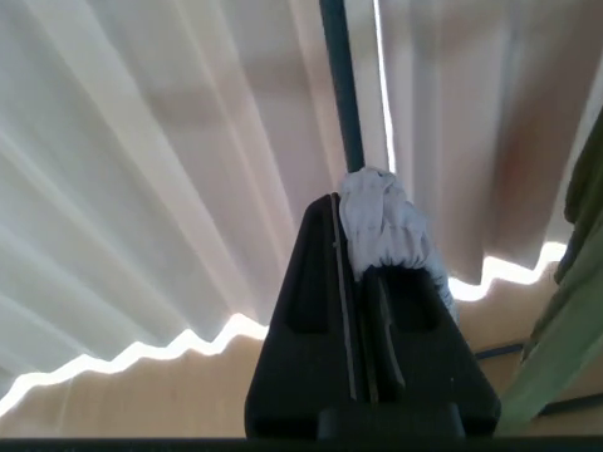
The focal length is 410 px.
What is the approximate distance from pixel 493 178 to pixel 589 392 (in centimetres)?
59.9

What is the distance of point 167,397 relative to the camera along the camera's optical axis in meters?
1.198

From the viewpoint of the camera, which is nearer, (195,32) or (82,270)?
(195,32)

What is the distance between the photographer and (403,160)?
72.7cm

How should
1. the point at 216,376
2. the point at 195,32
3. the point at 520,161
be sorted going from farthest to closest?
the point at 216,376 → the point at 520,161 → the point at 195,32

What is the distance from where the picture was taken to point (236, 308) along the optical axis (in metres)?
1.067

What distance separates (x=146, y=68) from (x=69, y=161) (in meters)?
0.226

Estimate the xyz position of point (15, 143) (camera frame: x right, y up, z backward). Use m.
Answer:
(-0.440, 0.127, -0.638)

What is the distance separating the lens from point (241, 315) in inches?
43.38

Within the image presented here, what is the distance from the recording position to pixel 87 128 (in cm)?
62.7

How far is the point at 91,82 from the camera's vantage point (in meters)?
0.570

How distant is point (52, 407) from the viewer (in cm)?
127.1

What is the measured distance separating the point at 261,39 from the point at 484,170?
1.586ft

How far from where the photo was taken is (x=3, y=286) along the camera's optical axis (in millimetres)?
911

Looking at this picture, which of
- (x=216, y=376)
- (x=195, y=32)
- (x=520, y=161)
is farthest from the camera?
(x=216, y=376)

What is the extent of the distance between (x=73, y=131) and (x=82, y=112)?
43 millimetres

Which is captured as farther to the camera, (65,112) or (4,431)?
(4,431)

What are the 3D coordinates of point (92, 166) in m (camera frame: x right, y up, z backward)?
(-0.346, 0.099, -0.684)

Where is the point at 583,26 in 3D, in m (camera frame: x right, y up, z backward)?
(0.411, 0.290, -0.577)

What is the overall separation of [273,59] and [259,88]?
4.8cm

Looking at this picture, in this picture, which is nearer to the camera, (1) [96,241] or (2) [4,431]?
(1) [96,241]

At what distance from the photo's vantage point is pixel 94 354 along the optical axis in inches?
47.66

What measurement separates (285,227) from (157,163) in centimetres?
27.8
